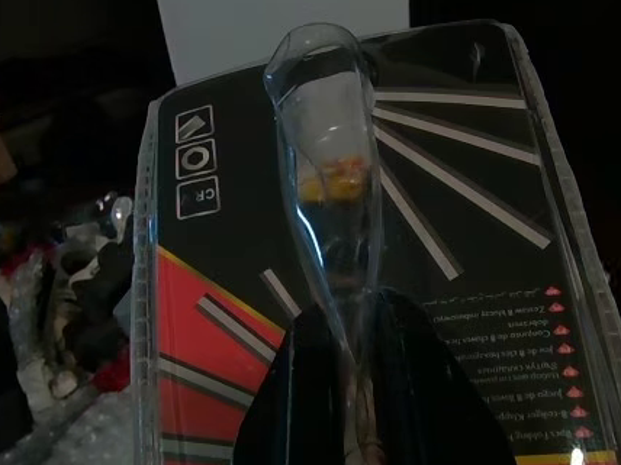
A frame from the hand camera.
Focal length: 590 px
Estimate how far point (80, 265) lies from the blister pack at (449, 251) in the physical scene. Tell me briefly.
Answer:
Straight line: 370 mm.
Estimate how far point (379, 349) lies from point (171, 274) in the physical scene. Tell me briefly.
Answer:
Straight line: 58 mm.
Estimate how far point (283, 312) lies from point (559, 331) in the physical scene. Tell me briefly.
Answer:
Straight line: 54 mm.
